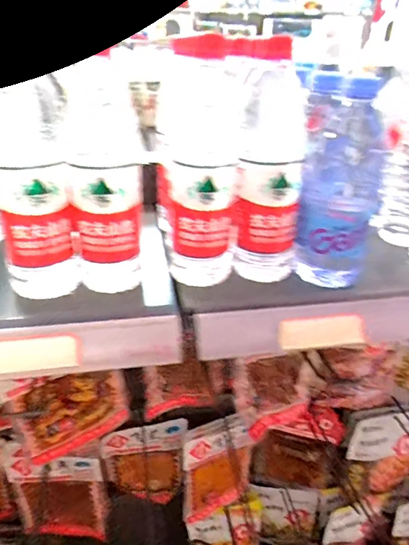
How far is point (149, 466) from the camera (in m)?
0.83
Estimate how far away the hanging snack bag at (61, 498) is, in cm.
79.6
